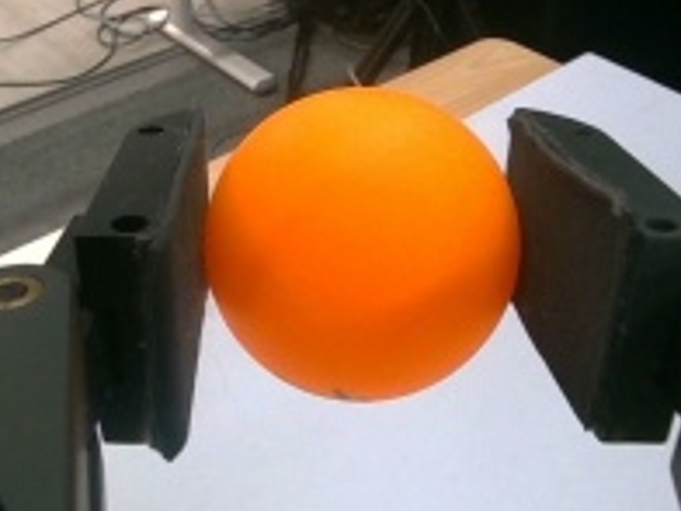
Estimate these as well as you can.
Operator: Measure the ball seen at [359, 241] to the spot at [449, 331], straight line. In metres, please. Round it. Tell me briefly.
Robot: 0.02 meters or so.
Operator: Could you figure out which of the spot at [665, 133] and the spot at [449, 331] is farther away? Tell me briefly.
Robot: My answer is the spot at [665, 133].
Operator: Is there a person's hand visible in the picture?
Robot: No, there is no hand in view.
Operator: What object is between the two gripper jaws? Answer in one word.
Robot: Ball
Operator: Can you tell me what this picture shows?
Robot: A bright orange ball is held between two dark gripper jaws above a white surface, with cables visible on the floor in the background.
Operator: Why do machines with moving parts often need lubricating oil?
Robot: Oil reduces friction between moving parts, so they wear less and run cooler.
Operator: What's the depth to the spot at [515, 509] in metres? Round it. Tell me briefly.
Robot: Its depth is about 0.34 meters.
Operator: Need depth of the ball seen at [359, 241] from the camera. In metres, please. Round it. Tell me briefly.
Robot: About 0.10 meters from the camera.
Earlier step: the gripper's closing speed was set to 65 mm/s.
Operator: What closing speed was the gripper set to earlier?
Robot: 65 mm/s
